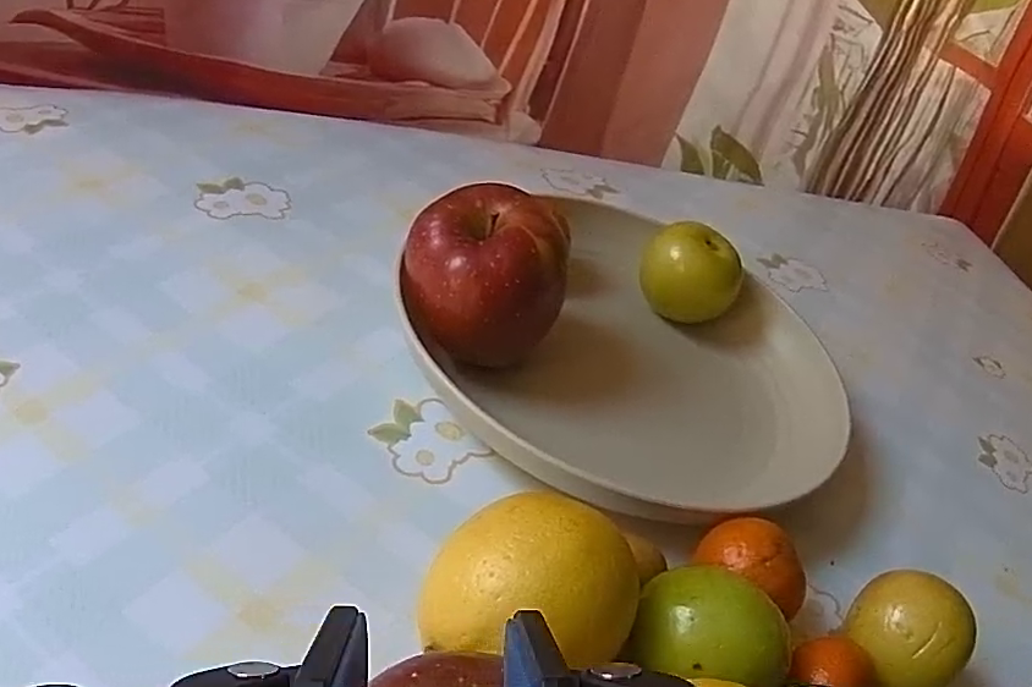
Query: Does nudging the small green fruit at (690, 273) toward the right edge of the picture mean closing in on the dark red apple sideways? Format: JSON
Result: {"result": "no"}
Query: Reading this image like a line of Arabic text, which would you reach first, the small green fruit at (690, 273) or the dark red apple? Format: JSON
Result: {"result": "the small green fruit"}
